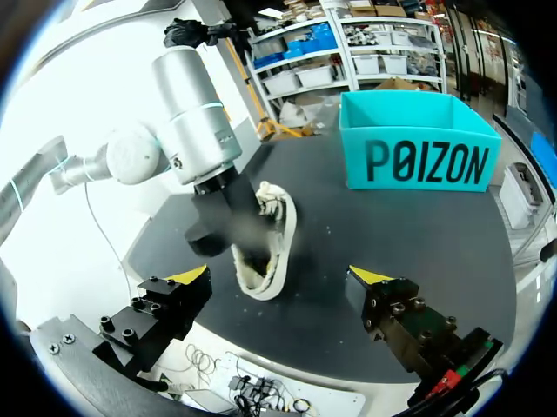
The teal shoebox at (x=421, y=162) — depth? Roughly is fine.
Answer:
28 cm
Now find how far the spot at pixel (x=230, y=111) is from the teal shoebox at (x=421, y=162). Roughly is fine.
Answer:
231 cm
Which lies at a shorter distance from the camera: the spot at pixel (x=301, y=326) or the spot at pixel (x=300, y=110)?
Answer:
The spot at pixel (x=301, y=326)
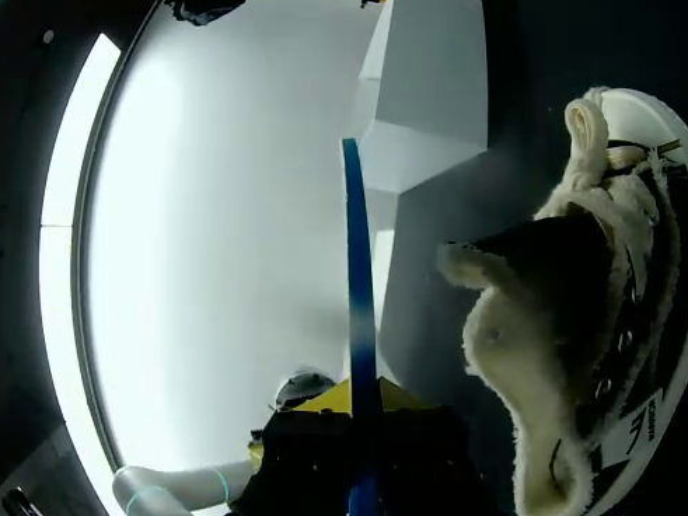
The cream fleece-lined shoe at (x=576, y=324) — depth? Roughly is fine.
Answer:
6 cm
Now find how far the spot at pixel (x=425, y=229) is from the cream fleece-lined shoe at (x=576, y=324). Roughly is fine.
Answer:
44 cm
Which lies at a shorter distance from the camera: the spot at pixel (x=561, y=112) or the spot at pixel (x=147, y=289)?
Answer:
The spot at pixel (x=561, y=112)
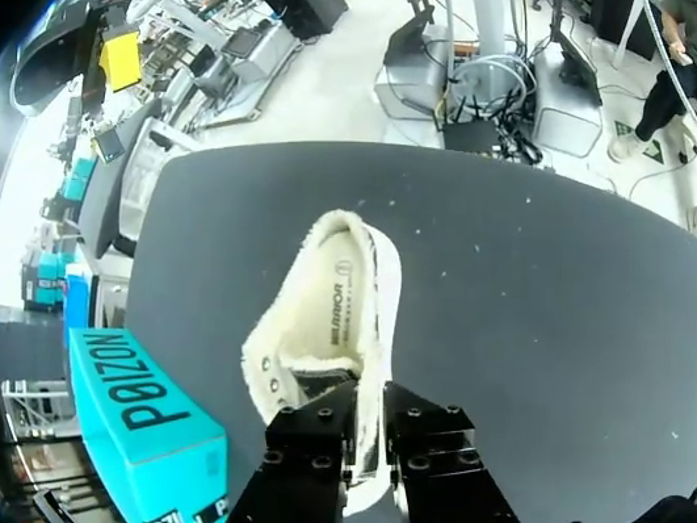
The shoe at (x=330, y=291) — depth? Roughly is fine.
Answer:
23 cm
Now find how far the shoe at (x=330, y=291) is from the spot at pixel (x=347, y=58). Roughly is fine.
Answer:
169 cm
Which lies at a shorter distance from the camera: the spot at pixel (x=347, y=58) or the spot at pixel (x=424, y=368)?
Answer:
The spot at pixel (x=424, y=368)
